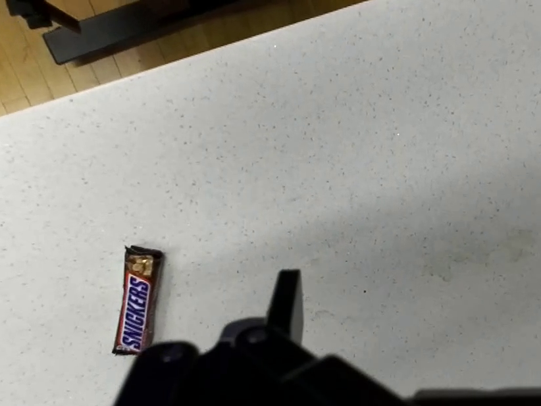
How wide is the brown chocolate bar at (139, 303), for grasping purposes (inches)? 1.2
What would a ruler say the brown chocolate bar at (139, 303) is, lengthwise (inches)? 4.3
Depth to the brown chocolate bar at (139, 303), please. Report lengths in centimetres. 47.4
